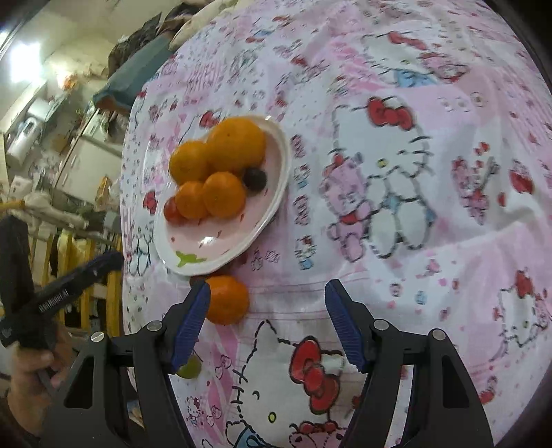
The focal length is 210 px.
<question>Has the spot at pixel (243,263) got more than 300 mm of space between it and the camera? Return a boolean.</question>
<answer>False</answer>
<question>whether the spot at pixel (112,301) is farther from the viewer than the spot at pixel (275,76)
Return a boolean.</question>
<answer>True</answer>
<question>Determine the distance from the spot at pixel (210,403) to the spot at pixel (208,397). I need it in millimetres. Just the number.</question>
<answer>7</answer>
